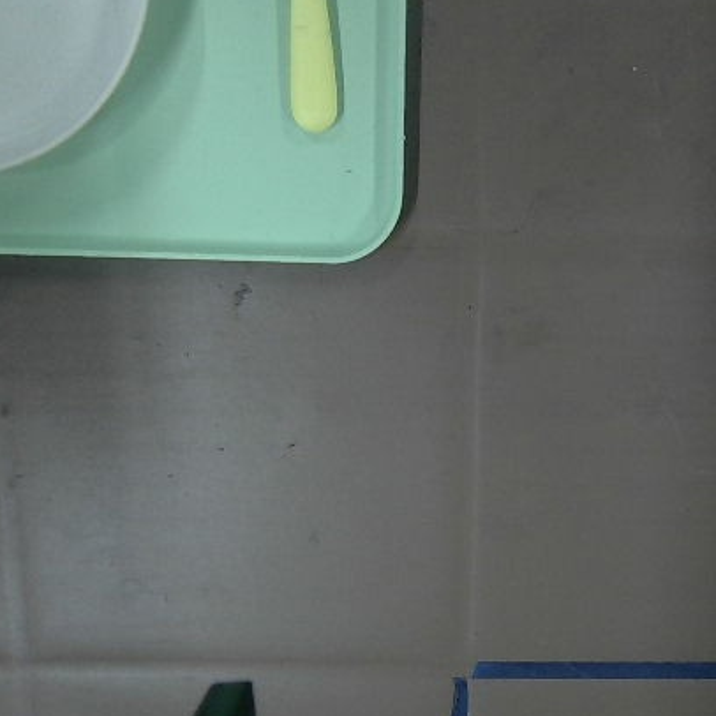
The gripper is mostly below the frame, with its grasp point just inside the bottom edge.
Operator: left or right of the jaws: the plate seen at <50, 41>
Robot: Left.
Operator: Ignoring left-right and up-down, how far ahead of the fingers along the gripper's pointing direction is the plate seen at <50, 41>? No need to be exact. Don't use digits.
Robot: Twenty-five centimetres.
